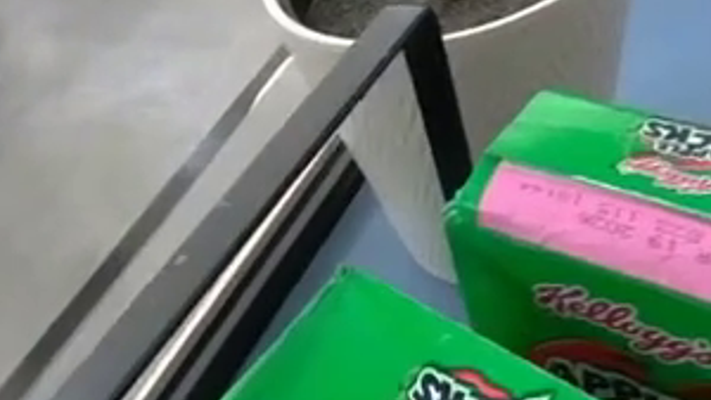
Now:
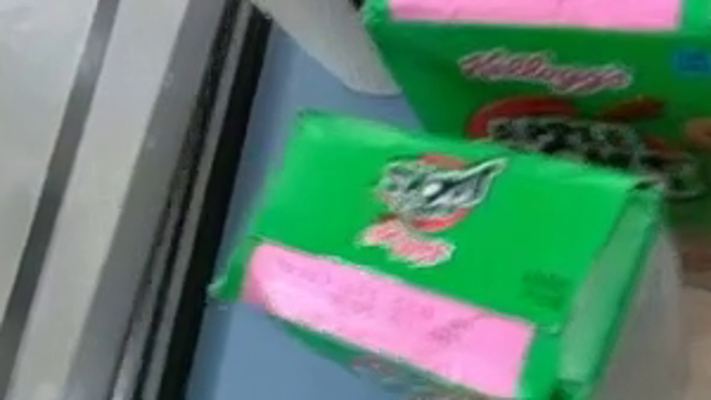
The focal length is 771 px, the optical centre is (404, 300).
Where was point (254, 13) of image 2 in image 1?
[351, 165]
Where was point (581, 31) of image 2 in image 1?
[679, 296]
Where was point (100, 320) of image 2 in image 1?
out of view
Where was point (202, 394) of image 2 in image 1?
out of view
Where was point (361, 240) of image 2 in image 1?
out of view
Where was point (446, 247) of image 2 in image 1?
out of view
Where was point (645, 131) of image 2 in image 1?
out of view
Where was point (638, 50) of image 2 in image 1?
out of view
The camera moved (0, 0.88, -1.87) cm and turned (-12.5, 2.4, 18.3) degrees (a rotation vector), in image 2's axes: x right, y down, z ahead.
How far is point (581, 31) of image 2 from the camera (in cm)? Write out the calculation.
In image 1: (679, 296)
Lens distortion: small
Corrected for the turn = (679, 296) rotated by (12.5, -2.4, -18.3) degrees = (610, 45)
Parallax in x = 610 − 581 = 29 px
Pixels from centre = 610 − 404 = 206 px
Depth = (focal length × move right − pixels from centre × move ahead) ÷ parallax = (771 × 0 − 206 × (-1.87)) ÷ 29 = (0 − (-385.22)) ÷ 29 = 385.22 ÷ 29 = 13.3 cm
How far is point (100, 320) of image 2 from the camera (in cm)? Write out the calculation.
In image 1: out of view, so can't triangulate
Estimated depth ≈ 13.1 cm
